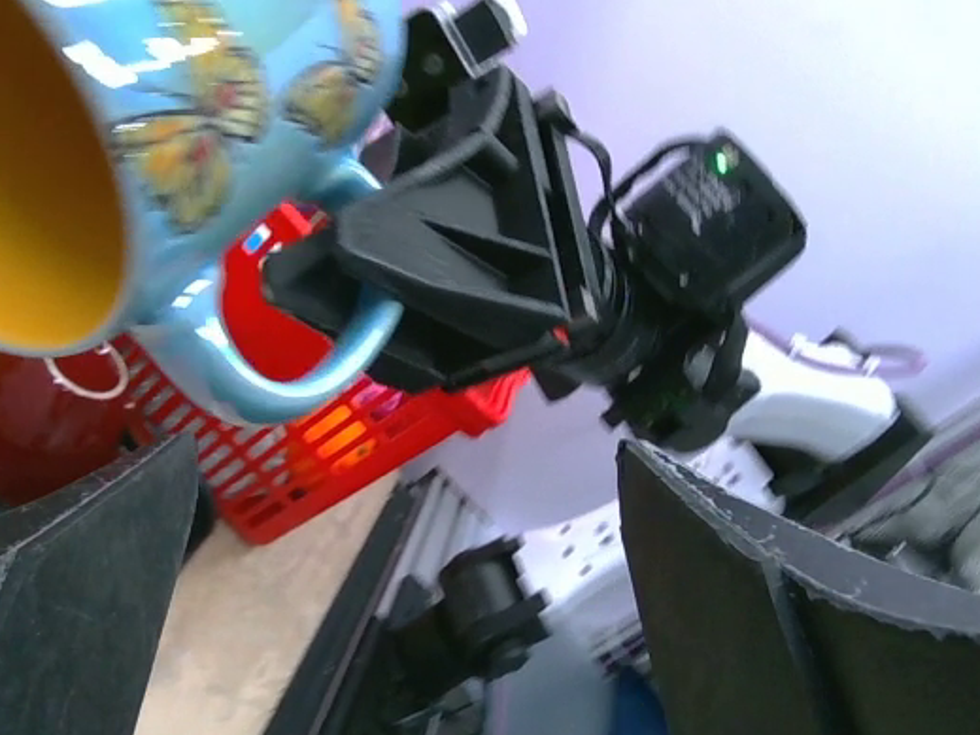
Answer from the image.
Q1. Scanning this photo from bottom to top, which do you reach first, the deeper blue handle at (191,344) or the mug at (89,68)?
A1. The deeper blue handle.

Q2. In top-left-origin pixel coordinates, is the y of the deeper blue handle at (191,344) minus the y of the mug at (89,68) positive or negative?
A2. Positive.

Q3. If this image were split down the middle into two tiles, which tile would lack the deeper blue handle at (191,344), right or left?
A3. Right.

